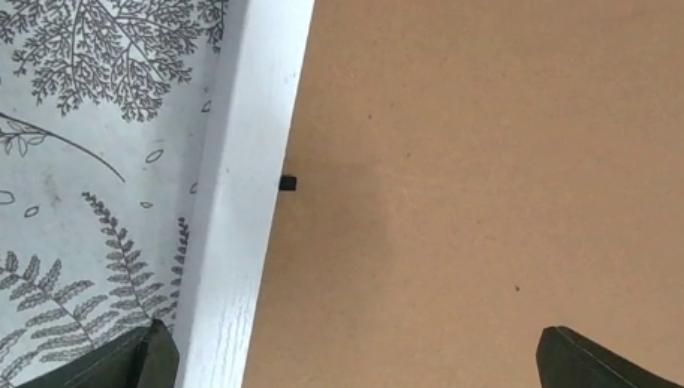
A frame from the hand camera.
From where the picture was taken, point (11, 318) is about 7.3 inches away.
Seen from the camera, point (198, 228) lies at a depth of 7.7 inches.
The distance separating point (330, 147) and point (234, 360) is roughly 2.9 inches.
From the lens, point (515, 50) is about 8.5 inches away.
The 3D distance between point (11, 318) and point (392, 9) comes to 5.7 inches.
Relative to the camera, point (392, 9) sits at a depth of 7.9 inches.
